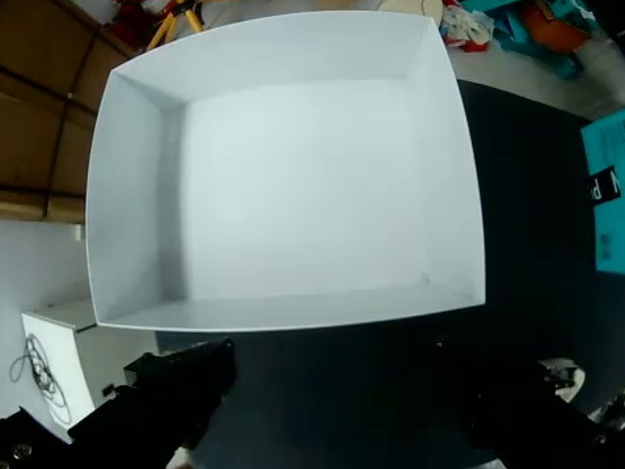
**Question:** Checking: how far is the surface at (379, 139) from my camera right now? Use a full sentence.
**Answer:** Seen from the camera, the surface at (379, 139) lies at a depth of 0.344 m.

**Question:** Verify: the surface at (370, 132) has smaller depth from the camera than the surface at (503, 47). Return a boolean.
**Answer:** true

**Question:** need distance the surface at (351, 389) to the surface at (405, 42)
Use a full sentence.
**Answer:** In the real scene, the surface at (351, 389) and the surface at (405, 42) are separated by 0.452 m, point to point.

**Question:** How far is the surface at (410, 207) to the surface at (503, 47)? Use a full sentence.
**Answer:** The segment joining the surface at (410, 207) and the surface at (503, 47) has a length of 1.666 m.

